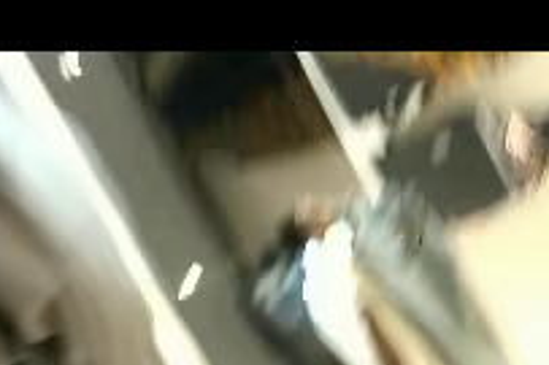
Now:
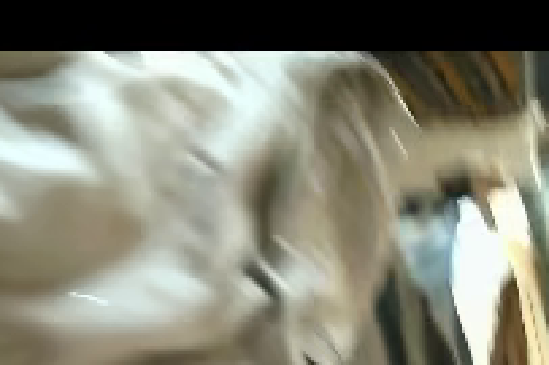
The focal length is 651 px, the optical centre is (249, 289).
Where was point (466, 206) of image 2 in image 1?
[314, 256]
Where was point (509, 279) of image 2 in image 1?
[369, 304]
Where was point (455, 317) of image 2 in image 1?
[334, 351]
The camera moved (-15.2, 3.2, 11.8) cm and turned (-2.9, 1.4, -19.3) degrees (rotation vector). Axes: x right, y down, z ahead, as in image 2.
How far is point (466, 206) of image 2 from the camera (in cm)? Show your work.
Same point in image 1: (314, 256)
Lens distortion: small
Corrected for the turn = (314, 256) rotated by (2.9, -1.4, 19.3) degrees = (311, 244)
Shift in x = 311 - 466 = -155 px
Pixels from centre = 311 - 249 = 62 px
Depth = (focal length * move right - pixels from centre * move ahead) / shift = (651 * (-15.2) - 62 * 11.8) / (-155) = (-9895.2 - 731.6) / (-155) = -10626.8 / (-155) = 68.6 cm
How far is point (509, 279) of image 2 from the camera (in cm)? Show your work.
Same point in image 1: (369, 304)
Lens distortion: small
Corrected for the turn = (369, 304) rotated by (2.9, -1.4, 19.3) degrees = (347, 308)
Shift in x = 347 - 509 = -162 px
Pixels from centre = 347 - 249 = 98 px
Depth = (focal length * move right - pixels from centre * move ahead) / shift = (651 * (-15.2) - 98 * 11.8) / (-162) = (-9895.2 - 1156.4) / (-162) = -11051.6 / (-162) = 68.2 cm
